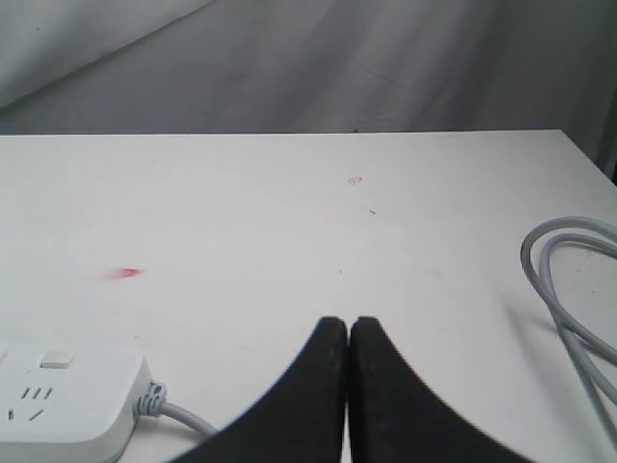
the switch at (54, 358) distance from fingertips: 10 inches
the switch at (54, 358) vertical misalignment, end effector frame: 4 inches down
